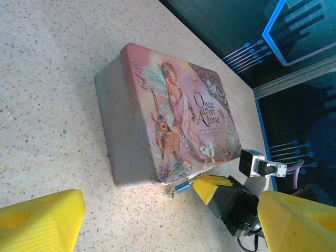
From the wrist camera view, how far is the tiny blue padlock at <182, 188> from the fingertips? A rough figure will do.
Around 26 centimetres

